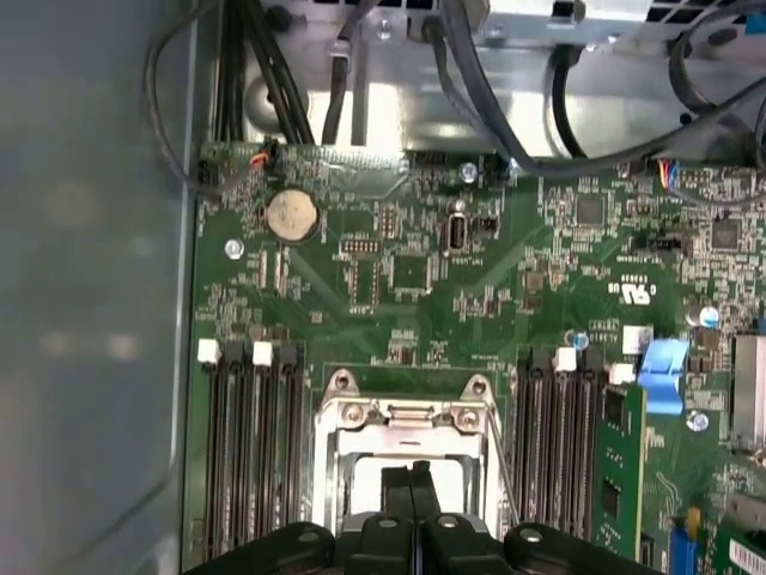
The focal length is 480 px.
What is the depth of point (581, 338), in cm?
18.8
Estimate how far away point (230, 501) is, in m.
0.190
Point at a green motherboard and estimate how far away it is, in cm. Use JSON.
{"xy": [419, 272], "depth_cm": 19.5}
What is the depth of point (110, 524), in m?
0.142
